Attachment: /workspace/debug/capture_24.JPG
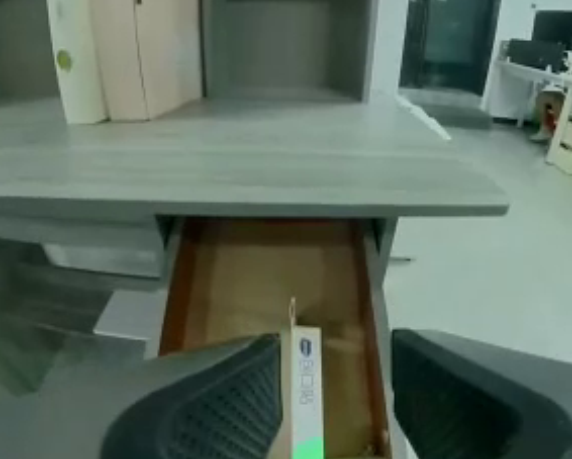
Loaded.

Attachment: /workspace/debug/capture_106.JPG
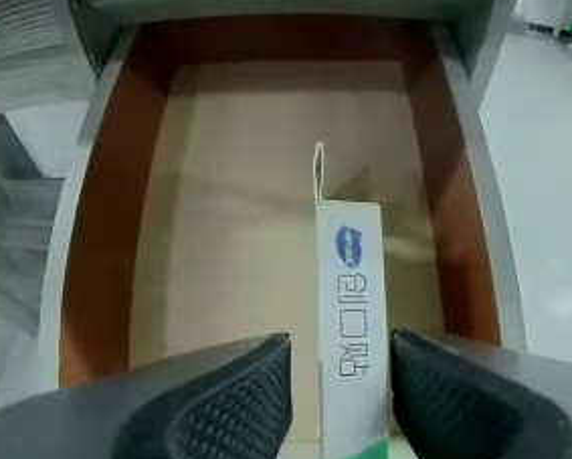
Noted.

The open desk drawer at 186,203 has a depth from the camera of eight inches.
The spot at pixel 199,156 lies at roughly eight inches from the camera.
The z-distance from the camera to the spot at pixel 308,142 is eight inches.
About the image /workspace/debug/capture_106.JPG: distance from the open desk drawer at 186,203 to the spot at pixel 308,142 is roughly three inches
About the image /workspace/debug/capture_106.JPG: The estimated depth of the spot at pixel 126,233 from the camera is seven inches.
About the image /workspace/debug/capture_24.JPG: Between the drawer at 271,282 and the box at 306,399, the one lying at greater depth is the drawer.
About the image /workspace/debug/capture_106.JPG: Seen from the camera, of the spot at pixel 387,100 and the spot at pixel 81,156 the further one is the spot at pixel 387,100.
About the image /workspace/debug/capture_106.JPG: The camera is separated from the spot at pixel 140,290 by seven inches.
